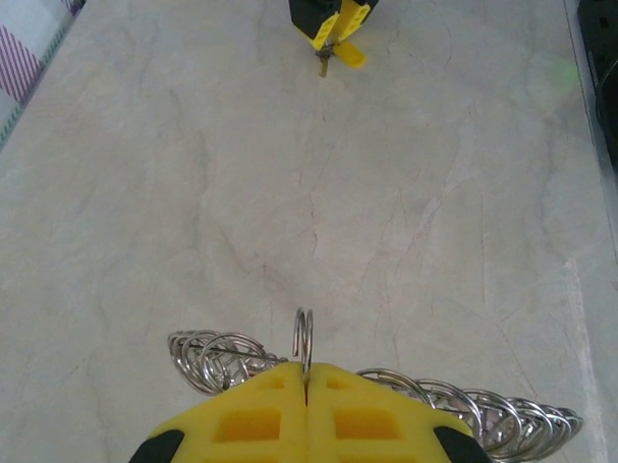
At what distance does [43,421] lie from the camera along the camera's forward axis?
0.347 metres

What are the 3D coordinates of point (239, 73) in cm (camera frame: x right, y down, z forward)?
(-8.6, -19.7, 49.7)

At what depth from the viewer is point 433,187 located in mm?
362

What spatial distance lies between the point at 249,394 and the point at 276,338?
0.265 metres

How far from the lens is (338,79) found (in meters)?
0.452

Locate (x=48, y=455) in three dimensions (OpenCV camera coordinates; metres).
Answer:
(-0.222, 0.191, 0.332)

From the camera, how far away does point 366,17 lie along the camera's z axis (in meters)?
0.445

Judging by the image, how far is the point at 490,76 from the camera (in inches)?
15.89

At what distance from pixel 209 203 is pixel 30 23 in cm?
50.4

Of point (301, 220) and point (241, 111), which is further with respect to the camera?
point (241, 111)

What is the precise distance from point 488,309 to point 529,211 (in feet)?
0.307

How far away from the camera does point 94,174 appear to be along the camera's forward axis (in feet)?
1.568

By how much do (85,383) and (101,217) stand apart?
0.179 metres

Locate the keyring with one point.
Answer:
(304,340)

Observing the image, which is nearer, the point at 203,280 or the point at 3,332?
the point at 203,280

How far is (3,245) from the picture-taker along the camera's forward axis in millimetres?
460

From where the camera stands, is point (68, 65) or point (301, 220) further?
point (68, 65)

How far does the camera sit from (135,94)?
53.1 cm
